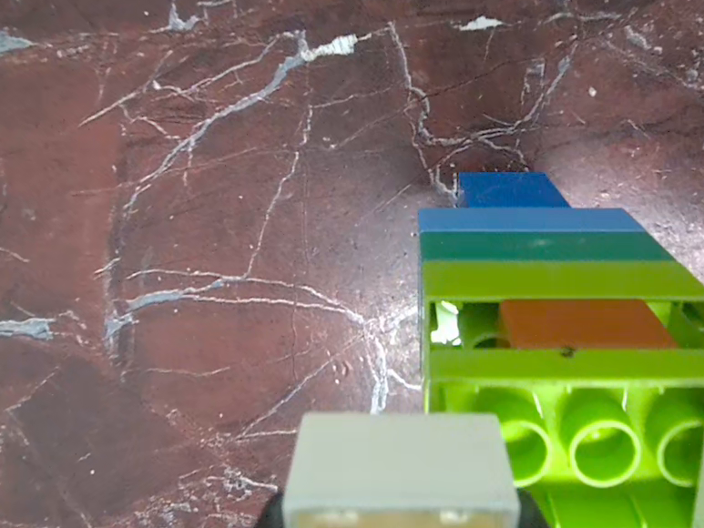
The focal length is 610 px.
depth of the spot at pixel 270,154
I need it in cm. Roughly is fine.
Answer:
23 centimetres.
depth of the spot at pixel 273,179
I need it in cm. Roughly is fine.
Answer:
23 centimetres.
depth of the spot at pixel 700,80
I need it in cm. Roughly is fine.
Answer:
21 centimetres.
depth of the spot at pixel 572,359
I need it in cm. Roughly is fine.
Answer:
11 centimetres.
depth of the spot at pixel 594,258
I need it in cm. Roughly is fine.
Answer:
15 centimetres.
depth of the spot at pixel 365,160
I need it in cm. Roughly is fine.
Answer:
23 centimetres.
